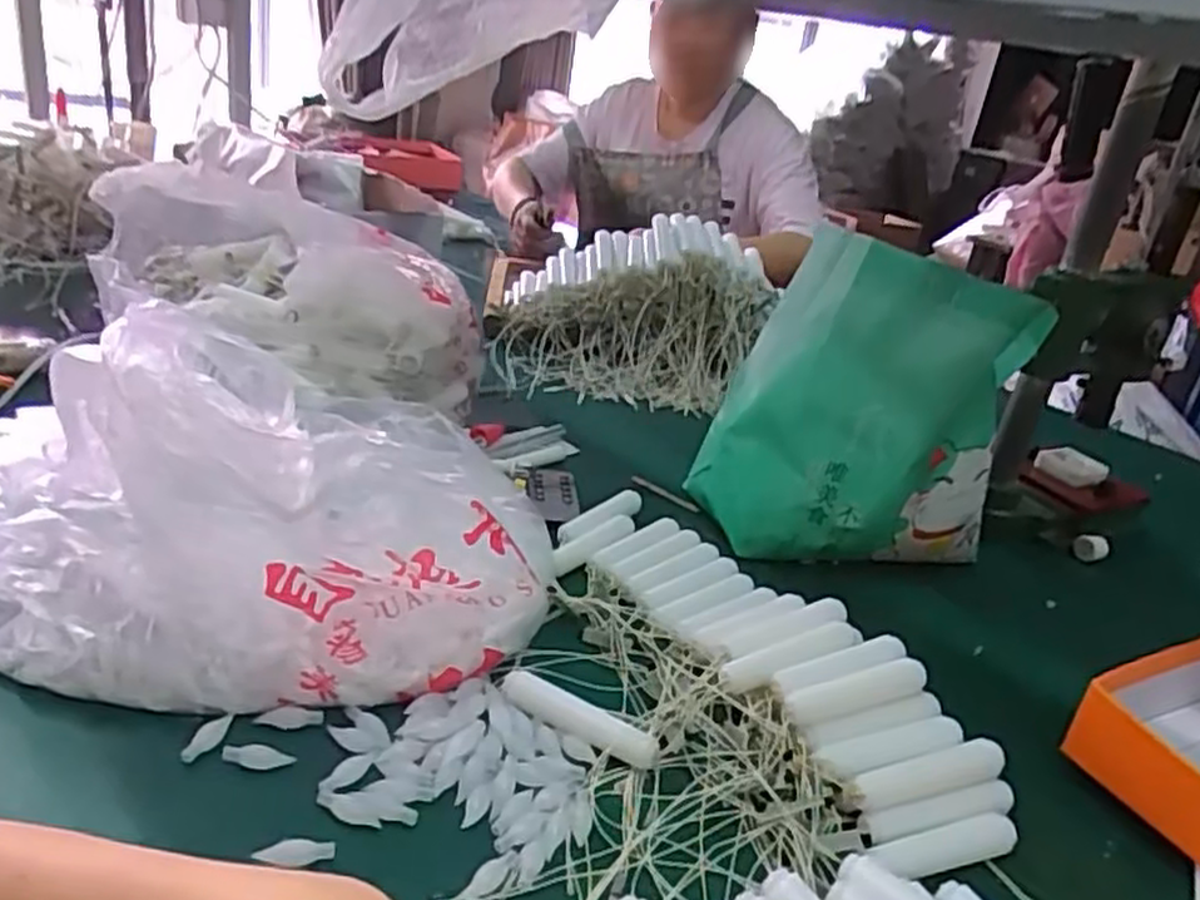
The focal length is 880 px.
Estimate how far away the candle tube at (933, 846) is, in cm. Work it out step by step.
Edges: (881, 866), (1015, 829)
Real size ~ 6.8 cm
Size in the image = sqrt((1015 - 881)**2 + (866 - 829)**2) = 139 px
Distance from the camera = focal length * real size / size in the image = 880 * 6.8 / 139 = 43.1 cm
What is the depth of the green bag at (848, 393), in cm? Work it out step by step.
Edges: (879, 241), (768, 560)
Real size ~ 25.2 cm
Size in the image = sqrt((879 - 768)**2 + (560 - 241)**2) = 338 px
Distance from the camera = focal length * real size / size in the image = 880 * 25.2 / 338 = 65.6 cm
